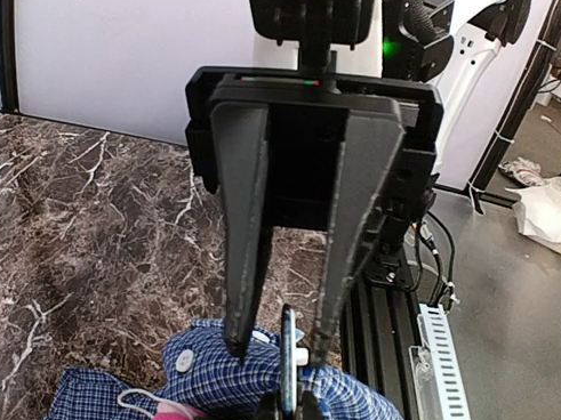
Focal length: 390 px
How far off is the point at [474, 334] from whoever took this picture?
47.5 centimetres
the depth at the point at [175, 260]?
47.1 centimetres
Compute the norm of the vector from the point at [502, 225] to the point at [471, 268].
20.0 centimetres
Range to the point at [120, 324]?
38.1 centimetres
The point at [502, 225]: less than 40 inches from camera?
yes
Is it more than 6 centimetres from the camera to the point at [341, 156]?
yes
